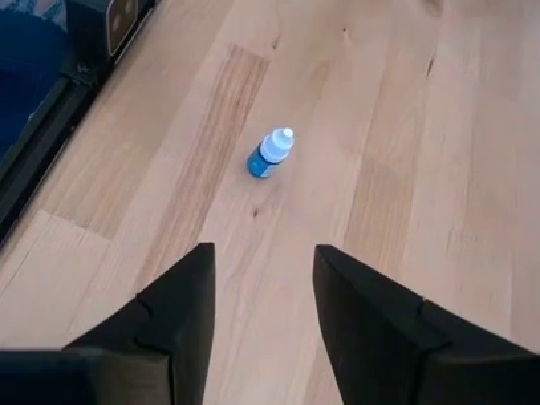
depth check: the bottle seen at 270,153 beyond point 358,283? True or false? true
